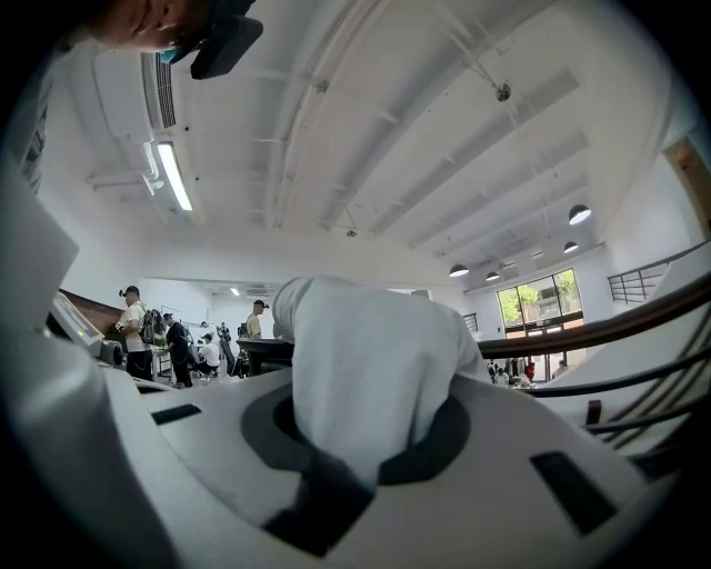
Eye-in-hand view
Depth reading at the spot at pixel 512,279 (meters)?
4.73

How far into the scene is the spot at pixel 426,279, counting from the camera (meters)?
5.34

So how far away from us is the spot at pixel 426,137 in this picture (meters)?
2.04

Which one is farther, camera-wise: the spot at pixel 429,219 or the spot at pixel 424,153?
spot at pixel 429,219

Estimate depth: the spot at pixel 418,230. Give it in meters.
4.64

